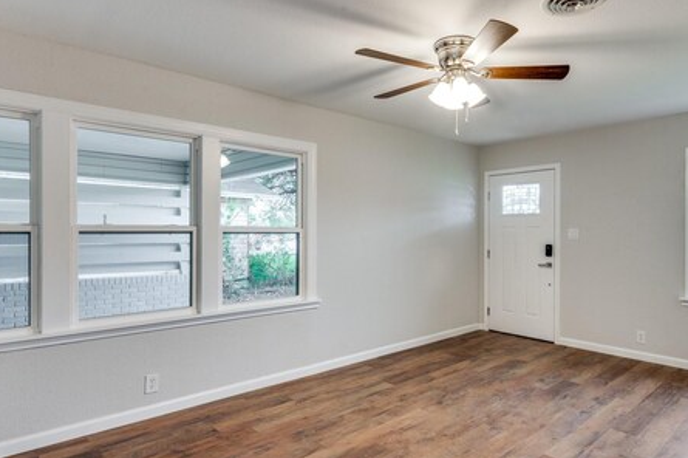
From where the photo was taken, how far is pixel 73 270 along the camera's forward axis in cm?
301

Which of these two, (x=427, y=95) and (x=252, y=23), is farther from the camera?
(x=427, y=95)

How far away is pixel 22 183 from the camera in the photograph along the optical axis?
116 inches

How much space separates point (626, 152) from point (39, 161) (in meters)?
4.85

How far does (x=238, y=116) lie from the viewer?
368cm

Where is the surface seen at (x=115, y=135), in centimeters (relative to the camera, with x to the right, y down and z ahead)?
(-151, -63, 325)

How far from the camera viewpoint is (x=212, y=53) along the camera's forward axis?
300 cm

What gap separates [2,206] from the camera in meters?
2.89

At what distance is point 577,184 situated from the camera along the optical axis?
455 cm

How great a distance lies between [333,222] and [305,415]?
174 cm

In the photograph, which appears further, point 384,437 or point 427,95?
point 427,95

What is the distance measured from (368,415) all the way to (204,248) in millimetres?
1737

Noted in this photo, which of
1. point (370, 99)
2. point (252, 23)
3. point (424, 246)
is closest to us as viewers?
point (252, 23)

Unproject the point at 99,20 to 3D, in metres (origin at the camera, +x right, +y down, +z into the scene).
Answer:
(-1.31, -1.13, 2.65)

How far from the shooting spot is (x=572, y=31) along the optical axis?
234 centimetres

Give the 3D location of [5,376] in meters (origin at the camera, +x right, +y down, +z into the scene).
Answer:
(-1.92, 0.86, 2.82)

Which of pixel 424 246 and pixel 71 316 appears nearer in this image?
pixel 71 316

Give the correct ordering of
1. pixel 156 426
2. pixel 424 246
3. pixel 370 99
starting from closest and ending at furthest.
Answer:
1. pixel 156 426
2. pixel 370 99
3. pixel 424 246

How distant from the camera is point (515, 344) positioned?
15.7 feet

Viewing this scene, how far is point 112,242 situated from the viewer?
320cm

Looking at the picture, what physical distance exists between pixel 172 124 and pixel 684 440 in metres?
4.02

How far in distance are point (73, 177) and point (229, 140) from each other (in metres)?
1.07

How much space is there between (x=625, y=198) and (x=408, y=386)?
2.89 meters
